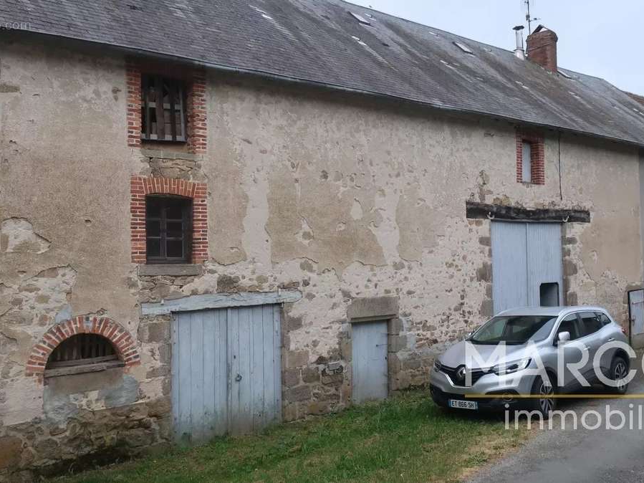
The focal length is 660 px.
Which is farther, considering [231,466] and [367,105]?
[367,105]

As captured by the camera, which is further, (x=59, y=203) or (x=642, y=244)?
(x=642, y=244)

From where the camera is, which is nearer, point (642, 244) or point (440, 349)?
point (440, 349)

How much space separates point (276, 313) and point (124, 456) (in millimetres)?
2942

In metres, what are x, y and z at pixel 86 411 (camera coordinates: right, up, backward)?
(-2.90, -2.10, -8.18)

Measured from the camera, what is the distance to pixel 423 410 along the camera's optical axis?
9.87m

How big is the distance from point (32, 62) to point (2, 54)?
1.09 ft

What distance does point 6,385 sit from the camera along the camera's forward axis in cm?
763

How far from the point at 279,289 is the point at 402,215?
294 centimetres

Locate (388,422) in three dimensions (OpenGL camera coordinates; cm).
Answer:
(96, -260, -943)

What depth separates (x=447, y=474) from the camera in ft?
22.8

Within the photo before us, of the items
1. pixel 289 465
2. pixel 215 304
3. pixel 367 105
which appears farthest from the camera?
pixel 367 105

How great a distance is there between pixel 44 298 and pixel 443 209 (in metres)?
7.21

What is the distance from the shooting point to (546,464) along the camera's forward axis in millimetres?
7032

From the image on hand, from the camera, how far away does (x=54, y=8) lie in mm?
8497

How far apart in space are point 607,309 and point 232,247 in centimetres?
1046

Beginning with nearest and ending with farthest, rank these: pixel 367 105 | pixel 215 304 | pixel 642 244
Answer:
1. pixel 215 304
2. pixel 367 105
3. pixel 642 244

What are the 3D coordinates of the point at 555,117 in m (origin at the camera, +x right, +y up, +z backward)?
(5.21, 2.77, -14.58)

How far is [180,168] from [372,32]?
7.65m

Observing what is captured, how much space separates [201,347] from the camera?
9280 millimetres

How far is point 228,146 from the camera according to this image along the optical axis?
955 cm

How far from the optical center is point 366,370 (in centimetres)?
1122

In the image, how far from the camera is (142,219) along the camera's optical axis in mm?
8756
